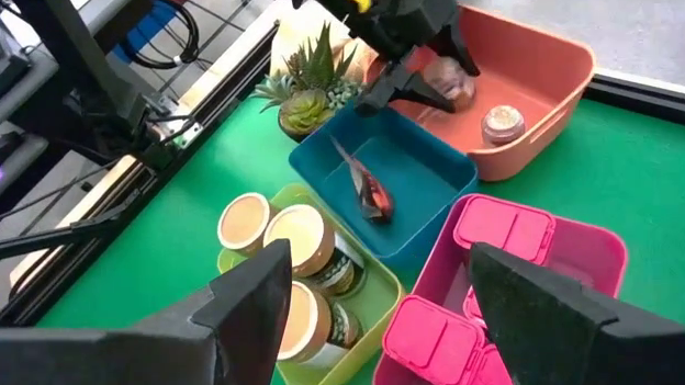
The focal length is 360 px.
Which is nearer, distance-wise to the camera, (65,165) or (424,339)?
(424,339)

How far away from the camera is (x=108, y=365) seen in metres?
0.04

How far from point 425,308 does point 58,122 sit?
0.87 m

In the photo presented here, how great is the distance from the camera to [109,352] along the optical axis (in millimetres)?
36

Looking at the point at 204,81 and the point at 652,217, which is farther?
the point at 204,81

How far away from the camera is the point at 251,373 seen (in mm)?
74

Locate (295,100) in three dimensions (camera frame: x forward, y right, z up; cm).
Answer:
(44.6, -5.8, 11.5)

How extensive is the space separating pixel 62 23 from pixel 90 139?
0.50 metres

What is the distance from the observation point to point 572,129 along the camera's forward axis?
14.45 inches

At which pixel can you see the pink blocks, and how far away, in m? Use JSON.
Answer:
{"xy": [493, 229], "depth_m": 0.266}

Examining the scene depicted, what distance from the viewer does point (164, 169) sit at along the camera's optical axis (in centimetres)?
60.1

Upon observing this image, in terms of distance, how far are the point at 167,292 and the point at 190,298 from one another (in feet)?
1.58

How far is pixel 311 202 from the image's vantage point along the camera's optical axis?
38.9 centimetres

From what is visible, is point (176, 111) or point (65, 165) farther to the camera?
point (65, 165)

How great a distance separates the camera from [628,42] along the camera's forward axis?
1296 mm

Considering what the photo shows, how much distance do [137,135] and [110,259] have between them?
20.3cm

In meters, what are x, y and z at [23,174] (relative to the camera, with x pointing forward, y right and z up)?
(0.753, -0.669, 0.037)

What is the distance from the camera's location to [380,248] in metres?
0.39
